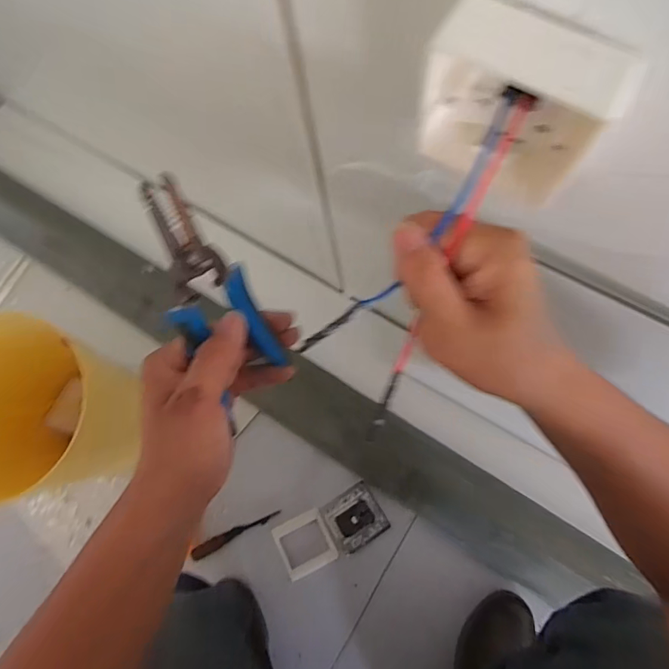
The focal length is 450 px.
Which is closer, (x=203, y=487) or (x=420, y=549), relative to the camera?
(x=203, y=487)

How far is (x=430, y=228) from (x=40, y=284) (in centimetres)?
85.3

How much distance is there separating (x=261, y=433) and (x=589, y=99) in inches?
26.36

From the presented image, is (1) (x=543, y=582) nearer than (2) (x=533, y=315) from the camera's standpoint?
No

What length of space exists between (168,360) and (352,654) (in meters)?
0.599

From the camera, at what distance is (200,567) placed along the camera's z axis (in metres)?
0.687

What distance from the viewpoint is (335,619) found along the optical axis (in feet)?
2.193

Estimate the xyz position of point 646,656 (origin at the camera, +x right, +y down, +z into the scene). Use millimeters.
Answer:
(217, 224, 313)

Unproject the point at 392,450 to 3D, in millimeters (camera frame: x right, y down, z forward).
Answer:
(91, 182, 706)

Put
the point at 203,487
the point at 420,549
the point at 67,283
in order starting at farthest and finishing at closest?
the point at 67,283
the point at 420,549
the point at 203,487

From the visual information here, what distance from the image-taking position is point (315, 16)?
27.1cm

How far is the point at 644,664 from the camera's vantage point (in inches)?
12.32

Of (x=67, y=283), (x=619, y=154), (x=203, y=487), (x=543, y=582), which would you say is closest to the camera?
(x=619, y=154)

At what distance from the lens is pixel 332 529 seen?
70.0 cm

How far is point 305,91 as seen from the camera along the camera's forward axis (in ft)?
1.120

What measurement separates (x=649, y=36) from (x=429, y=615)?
72.1 cm

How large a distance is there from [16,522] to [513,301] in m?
0.827

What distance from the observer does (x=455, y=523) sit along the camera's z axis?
681mm

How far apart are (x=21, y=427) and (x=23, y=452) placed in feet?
0.108

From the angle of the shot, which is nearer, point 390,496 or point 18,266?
point 390,496

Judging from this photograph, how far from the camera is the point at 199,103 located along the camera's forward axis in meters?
0.992

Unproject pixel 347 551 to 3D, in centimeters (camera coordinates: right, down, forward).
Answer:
(2.0, 33.4, 69.3)

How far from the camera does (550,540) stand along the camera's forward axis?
622 millimetres
